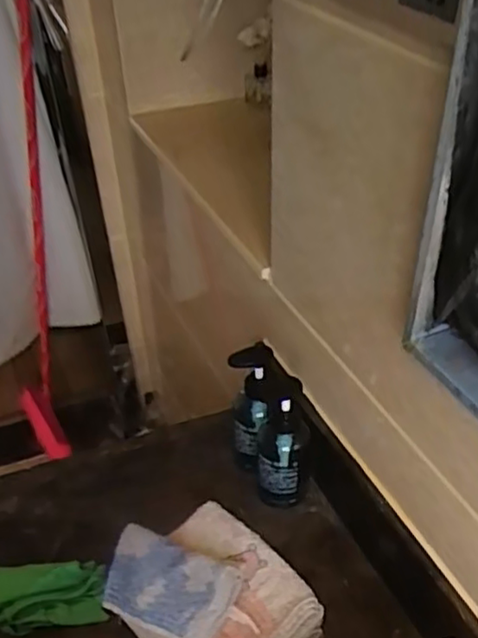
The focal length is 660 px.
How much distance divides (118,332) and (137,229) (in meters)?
0.608

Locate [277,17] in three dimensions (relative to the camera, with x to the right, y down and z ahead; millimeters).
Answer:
(38, -279, 708)

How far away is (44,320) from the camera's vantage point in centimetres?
163.3

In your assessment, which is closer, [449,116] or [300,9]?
[449,116]

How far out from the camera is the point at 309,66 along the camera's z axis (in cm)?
62.4

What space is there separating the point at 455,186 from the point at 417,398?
0.200 m

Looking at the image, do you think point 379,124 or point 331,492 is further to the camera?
point 331,492

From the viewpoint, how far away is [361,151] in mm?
598

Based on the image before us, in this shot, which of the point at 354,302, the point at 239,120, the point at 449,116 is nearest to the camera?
the point at 449,116

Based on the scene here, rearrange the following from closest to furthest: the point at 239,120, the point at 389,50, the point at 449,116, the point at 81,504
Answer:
the point at 449,116, the point at 389,50, the point at 81,504, the point at 239,120

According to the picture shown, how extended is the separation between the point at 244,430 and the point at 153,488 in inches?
5.56

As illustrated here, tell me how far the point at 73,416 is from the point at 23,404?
14.0 cm

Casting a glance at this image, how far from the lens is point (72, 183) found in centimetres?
166.0

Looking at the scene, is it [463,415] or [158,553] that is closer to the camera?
[463,415]

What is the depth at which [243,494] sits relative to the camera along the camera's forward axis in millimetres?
794

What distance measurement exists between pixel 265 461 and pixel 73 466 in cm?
26.2

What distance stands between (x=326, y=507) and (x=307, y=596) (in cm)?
22.4

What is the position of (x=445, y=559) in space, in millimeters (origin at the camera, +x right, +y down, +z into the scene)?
(192, 221, 571)

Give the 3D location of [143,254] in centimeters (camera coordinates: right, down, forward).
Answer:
(-20.9, -13.2, 154.1)

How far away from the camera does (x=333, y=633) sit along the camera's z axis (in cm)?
66.1

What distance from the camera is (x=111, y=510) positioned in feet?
2.585

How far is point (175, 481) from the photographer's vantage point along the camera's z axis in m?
0.819

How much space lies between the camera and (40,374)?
1.785 meters
